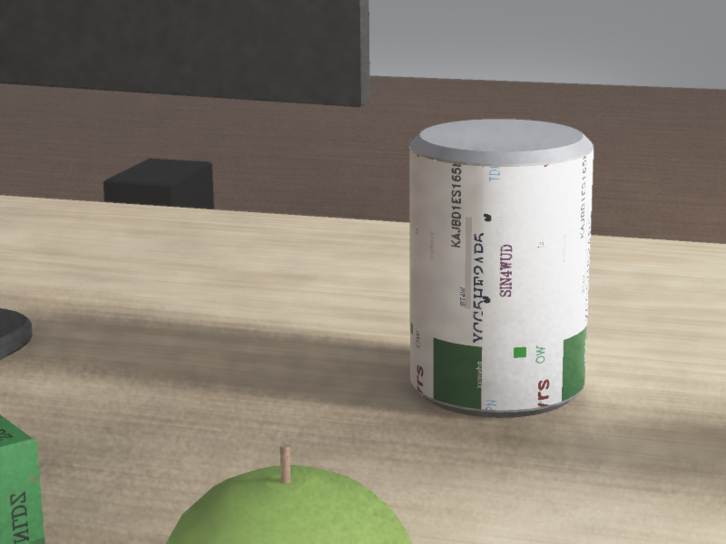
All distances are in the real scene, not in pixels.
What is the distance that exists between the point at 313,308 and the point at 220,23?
9.40 inches

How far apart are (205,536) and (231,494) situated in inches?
0.56

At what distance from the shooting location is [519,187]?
57.1cm

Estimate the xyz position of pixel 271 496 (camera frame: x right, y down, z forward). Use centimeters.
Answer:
(-2.3, 5.8, 38.4)

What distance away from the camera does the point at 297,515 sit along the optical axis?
0.377 meters

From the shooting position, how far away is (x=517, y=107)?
4.546 metres

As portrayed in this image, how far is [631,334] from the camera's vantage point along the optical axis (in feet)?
2.296

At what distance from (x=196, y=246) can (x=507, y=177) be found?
0.322 metres

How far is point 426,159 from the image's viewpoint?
0.585 m

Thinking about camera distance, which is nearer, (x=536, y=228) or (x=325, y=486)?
(x=325, y=486)

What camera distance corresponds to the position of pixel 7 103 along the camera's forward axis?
184.98 inches

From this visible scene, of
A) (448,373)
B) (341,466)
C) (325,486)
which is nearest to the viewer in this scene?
(325,486)

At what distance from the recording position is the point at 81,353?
683mm

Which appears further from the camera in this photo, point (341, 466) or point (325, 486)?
point (341, 466)

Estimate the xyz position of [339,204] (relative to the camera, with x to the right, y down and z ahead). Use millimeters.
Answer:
(-53, -155, 3412)

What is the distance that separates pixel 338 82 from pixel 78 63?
4.19 inches

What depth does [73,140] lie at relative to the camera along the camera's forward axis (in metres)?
4.145

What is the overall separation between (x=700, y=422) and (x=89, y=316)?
0.305m

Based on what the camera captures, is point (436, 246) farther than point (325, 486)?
Yes

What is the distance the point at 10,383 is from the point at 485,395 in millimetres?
208

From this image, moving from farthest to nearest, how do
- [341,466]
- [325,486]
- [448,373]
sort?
[448,373]
[341,466]
[325,486]

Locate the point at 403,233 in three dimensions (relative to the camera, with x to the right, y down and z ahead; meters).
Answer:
(0.024, -0.023, 0.876)

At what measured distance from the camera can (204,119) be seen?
4.418m
